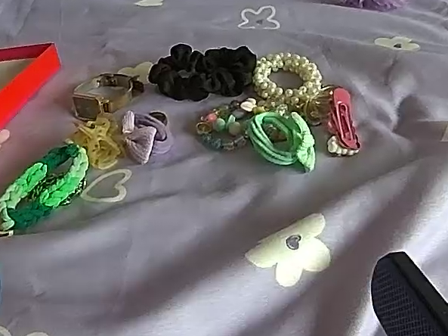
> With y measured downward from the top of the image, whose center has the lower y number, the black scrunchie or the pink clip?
the black scrunchie
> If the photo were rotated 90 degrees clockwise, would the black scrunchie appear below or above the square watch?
below
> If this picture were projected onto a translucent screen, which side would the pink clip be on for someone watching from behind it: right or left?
left
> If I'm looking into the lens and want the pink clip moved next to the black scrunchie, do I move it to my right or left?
right
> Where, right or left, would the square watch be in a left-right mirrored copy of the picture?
right
